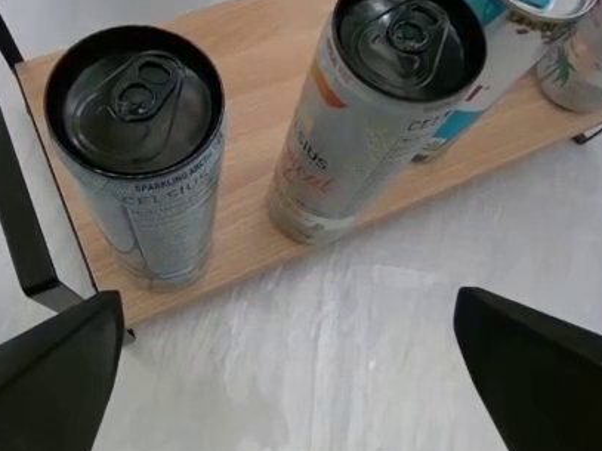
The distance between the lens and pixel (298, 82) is 34.0 centimetres.
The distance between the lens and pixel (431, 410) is 32.8 centimetres.
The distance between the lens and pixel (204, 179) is 15.7 centimetres.
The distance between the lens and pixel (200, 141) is 14.4 centimetres.
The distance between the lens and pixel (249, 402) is 30.5 centimetres.
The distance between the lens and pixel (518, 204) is 40.0 centimetres.
